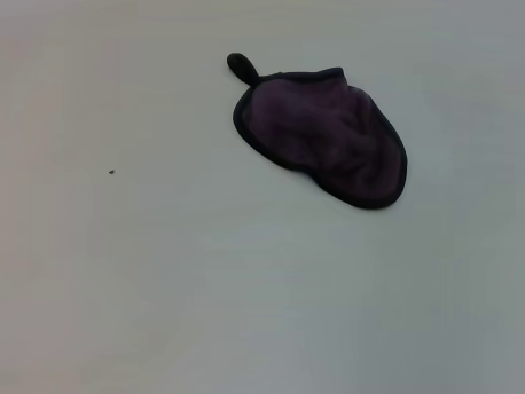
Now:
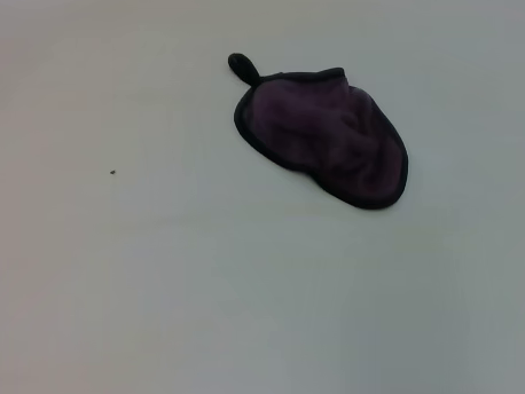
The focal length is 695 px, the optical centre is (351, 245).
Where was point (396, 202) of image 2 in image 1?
[395, 201]
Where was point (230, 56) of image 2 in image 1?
[229, 56]
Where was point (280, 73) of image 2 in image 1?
[279, 73]
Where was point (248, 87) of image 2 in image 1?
[247, 87]
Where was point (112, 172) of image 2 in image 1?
[110, 172]
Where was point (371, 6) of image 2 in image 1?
[371, 6]
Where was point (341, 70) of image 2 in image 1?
[340, 70]
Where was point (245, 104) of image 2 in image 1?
[244, 104]
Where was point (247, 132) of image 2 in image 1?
[246, 132]
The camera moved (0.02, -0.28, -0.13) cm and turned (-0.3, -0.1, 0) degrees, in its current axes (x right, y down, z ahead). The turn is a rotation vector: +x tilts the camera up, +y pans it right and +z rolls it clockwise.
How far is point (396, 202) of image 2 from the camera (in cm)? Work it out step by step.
Match in image 1: (395, 201)
Lens distortion: small
Corrected for the turn = (395, 201) rotated by (0.3, 0.1, 0) degrees = (396, 197)
Parallax in y = 197 - 202 = -5 px, too small to triangulate
Depth by eye ~ 58.1 cm
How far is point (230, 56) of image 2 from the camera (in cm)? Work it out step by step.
Match in image 1: (229, 56)
Lens distortion: small
Corrected for the turn = (229, 56) rotated by (0.3, 0.1, 0) degrees = (230, 52)
Parallax in y = 52 - 56 = -4 px, too small to triangulate
Depth by eye ~ 65.2 cm
